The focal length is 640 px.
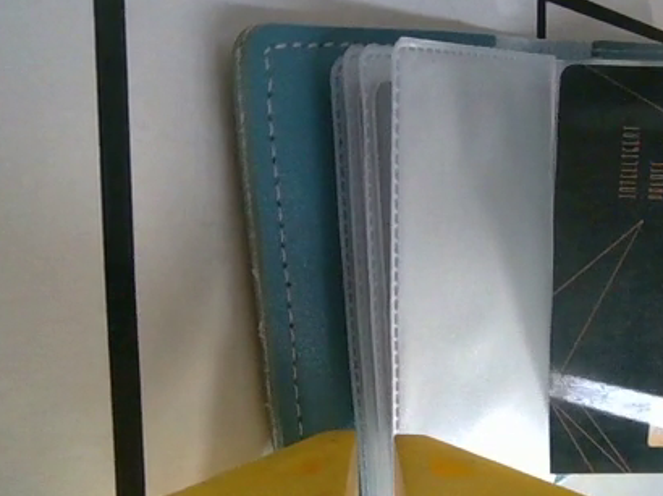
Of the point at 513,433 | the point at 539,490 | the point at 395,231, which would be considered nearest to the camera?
the point at 539,490

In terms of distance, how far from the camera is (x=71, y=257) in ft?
0.252

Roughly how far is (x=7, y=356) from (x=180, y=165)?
0.031 m

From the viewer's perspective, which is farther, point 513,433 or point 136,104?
point 513,433

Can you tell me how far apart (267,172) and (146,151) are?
1.6 centimetres

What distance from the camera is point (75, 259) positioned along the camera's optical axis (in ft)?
0.253

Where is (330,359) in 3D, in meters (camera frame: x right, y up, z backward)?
(0.000, -0.016, -0.096)

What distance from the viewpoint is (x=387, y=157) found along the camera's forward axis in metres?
0.092

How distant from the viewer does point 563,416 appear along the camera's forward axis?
0.130m

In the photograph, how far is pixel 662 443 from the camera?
13.3 centimetres

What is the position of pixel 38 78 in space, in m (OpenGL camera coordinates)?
(-0.033, 0.019, -0.073)

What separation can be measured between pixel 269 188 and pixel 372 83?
0.068ft

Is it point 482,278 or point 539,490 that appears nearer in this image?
point 539,490

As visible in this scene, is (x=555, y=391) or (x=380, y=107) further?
(x=555, y=391)

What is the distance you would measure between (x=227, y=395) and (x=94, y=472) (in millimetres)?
20

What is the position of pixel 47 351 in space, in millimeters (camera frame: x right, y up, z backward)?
(-33, -12, -76)

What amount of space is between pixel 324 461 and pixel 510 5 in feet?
0.334

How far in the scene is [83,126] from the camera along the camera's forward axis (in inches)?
3.02

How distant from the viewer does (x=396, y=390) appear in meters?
0.098

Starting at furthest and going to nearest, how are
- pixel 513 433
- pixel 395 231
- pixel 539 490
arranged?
pixel 513 433
pixel 395 231
pixel 539 490

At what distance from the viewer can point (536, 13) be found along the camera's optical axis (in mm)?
139

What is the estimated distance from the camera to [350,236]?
0.093m
